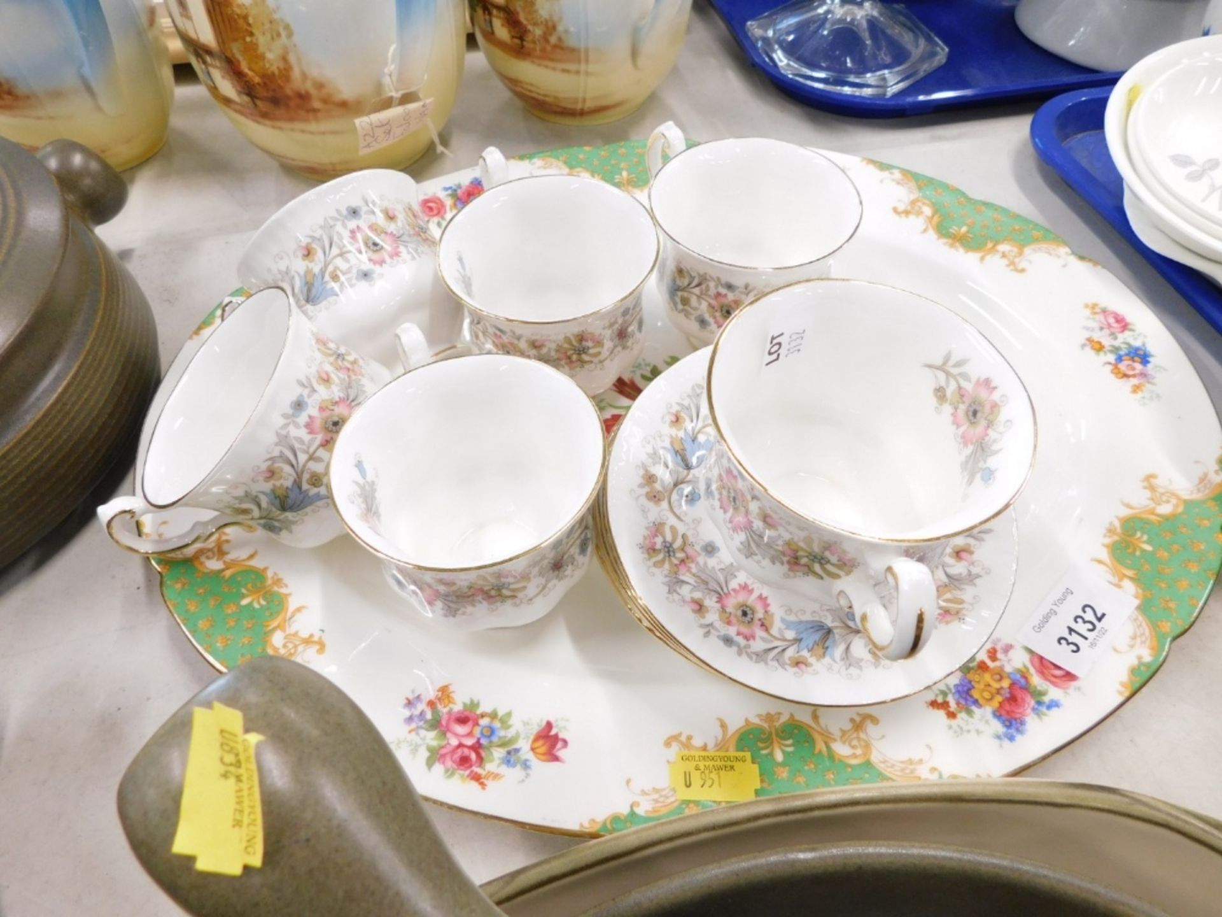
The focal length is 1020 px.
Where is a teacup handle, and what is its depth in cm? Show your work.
Position in the image: (151, 547)
Endpoints: (98, 519), (248, 522)
Size in pixels = √((248 - 98)² + (522 - 519)²) = 150 px
Real size ≈ 4.5 cm
Distance = focal length × real size / size in pixels = 1020 × 4.5 / 150 = 30.6 cm
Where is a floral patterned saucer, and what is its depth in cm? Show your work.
Position in the image: (744, 605)
Endpoints: (609, 488), (957, 668)
Size in pixels = √((957 - 609)² + (668 - 488)²) = 392 px
Real size ≈ 11.2 cm
Distance = focal length × real size / size in pixels = 1020 × 11.2 / 392 = 29.1 cm
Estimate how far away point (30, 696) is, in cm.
32.0
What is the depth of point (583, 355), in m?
0.34
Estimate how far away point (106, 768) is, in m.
0.31
